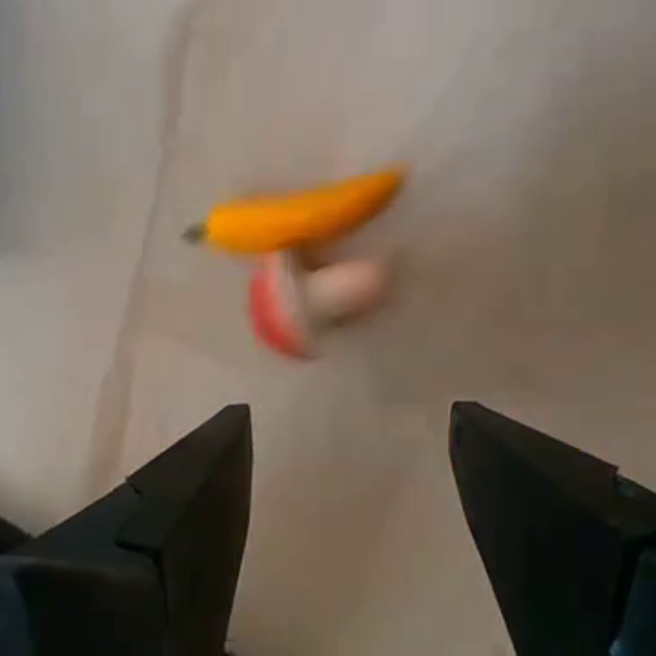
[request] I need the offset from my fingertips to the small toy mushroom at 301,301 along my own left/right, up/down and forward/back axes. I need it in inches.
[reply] Left 0.3in, up 0.5in and forward 1.6in
